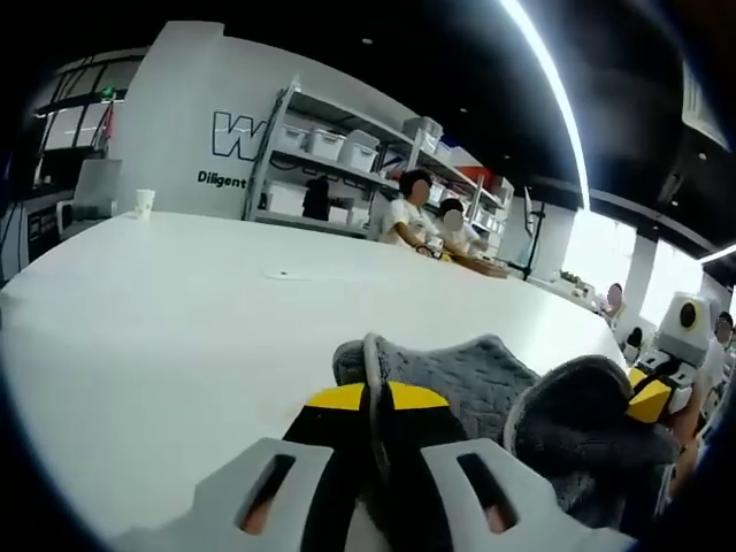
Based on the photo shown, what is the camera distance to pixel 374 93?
249.7 cm

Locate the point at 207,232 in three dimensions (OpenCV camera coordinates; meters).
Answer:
(-0.414, -0.106, 0.504)

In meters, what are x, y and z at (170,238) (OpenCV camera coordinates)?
(-0.420, -0.076, 0.373)

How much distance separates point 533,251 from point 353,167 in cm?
180.4

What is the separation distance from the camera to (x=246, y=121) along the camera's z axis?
72.74 inches

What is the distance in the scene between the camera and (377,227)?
181.0 cm

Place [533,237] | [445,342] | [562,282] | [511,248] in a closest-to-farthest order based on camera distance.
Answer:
1. [445,342]
2. [533,237]
3. [562,282]
4. [511,248]

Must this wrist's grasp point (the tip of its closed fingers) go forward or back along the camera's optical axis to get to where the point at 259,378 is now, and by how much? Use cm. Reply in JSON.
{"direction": "forward", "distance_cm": 2.5}

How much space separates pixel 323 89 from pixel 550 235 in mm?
5546

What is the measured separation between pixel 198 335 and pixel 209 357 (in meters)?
0.032

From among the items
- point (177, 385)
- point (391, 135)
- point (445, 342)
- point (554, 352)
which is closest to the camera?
point (177, 385)

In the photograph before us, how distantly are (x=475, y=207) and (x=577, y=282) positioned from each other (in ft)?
6.791

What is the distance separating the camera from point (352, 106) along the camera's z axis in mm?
2428

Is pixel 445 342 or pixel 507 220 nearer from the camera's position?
pixel 445 342

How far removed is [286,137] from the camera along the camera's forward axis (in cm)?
179.0

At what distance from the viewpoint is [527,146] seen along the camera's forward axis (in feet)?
9.550

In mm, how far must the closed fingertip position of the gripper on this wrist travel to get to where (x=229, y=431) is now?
90

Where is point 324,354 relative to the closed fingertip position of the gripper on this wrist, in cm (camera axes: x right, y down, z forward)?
(-3.9, 2.0, 8.1)

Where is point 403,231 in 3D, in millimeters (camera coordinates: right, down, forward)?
(195, -273, 1511)

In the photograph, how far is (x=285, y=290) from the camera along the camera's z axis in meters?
0.320

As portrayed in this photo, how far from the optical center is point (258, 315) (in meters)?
0.233

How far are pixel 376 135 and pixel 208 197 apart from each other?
6.343 ft

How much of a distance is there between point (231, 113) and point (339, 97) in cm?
127.0

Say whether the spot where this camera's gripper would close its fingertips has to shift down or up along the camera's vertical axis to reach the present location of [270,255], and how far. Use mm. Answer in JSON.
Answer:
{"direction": "up", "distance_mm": 89}

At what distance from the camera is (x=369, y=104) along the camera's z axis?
2532 millimetres

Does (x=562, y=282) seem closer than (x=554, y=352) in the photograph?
No
